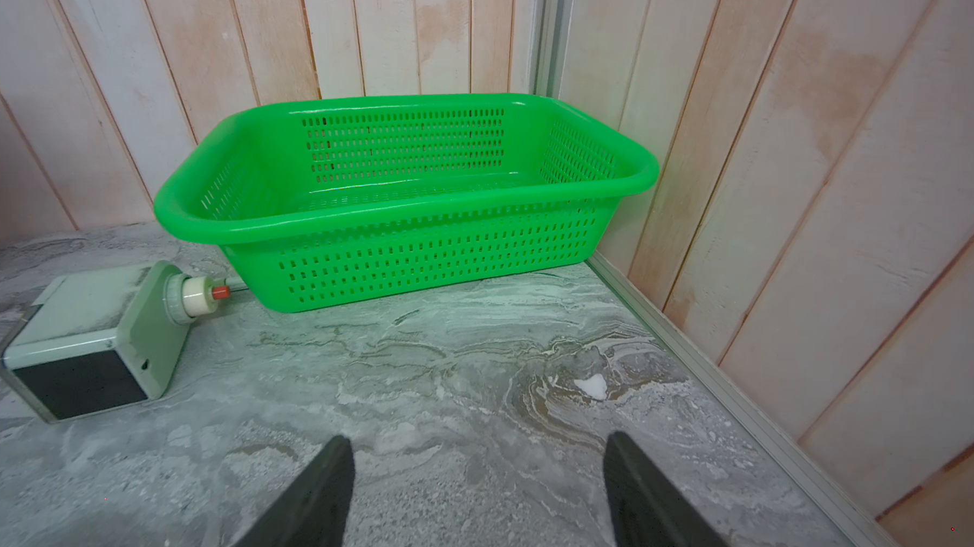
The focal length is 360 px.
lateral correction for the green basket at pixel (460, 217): left
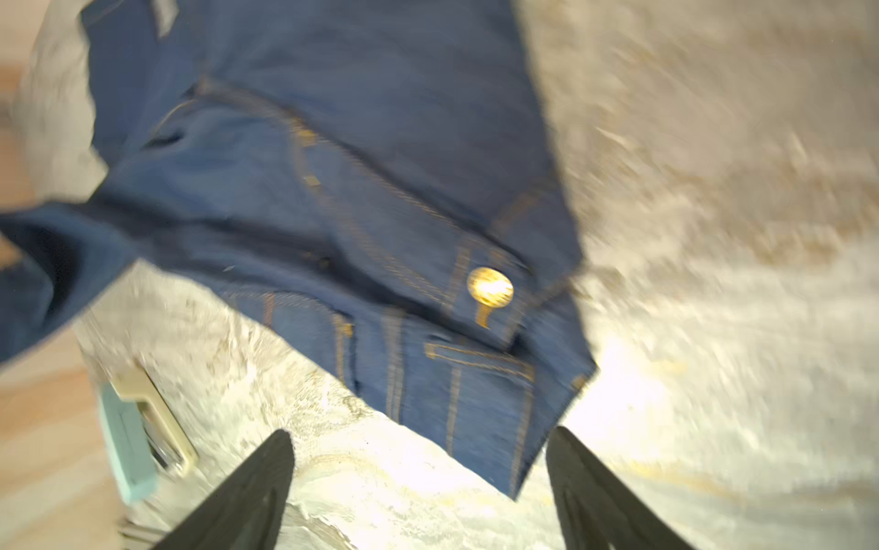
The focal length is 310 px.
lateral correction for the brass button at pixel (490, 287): right
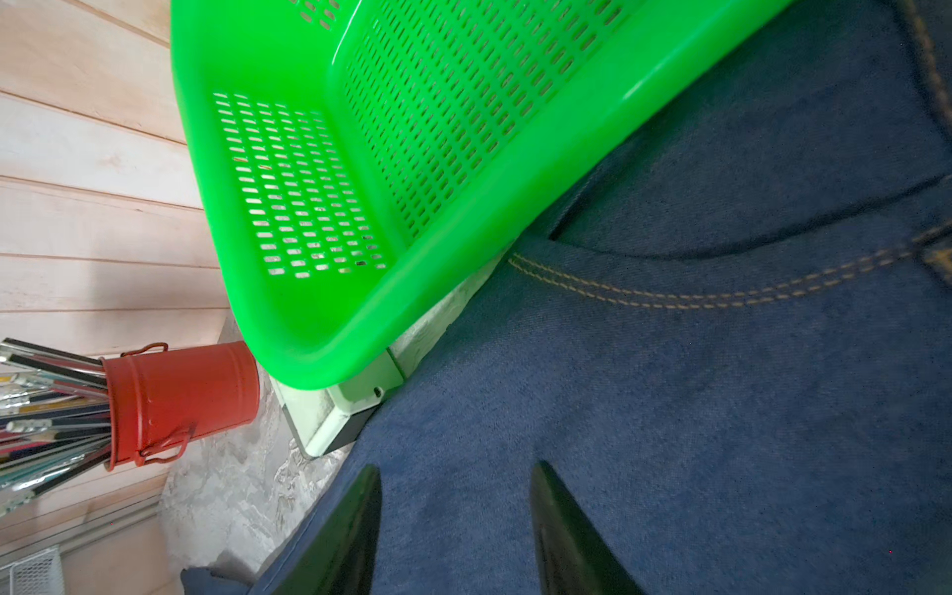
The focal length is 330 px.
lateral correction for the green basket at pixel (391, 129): left
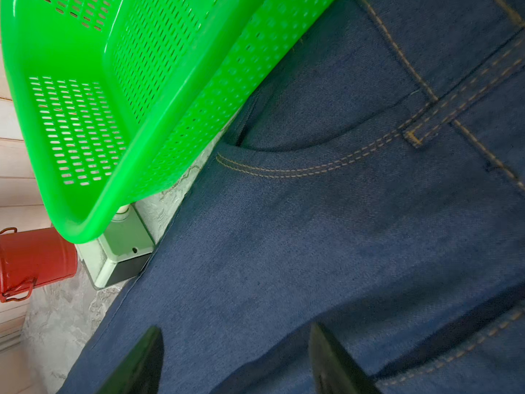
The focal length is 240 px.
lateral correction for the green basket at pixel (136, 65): left
